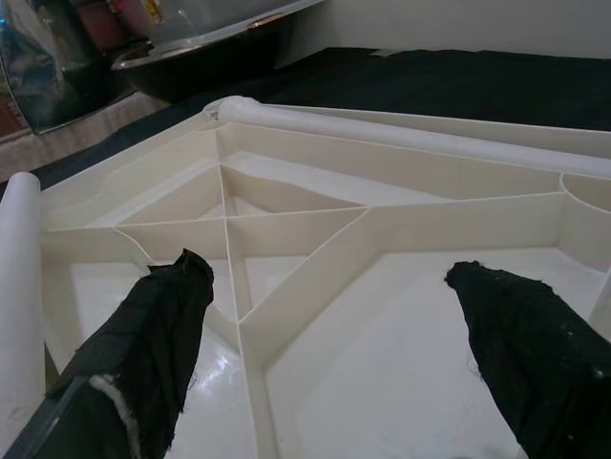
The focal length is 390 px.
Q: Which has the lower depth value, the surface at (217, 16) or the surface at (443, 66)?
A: The surface at (443, 66).
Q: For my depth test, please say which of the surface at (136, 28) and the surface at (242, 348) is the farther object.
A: The surface at (136, 28).
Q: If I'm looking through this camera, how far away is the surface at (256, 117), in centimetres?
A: 40.8 cm.
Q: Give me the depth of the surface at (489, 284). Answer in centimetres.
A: 8.5 cm.
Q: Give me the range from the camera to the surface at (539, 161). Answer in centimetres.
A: 22.1 cm.
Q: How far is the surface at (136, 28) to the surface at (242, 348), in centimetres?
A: 92.9 cm.
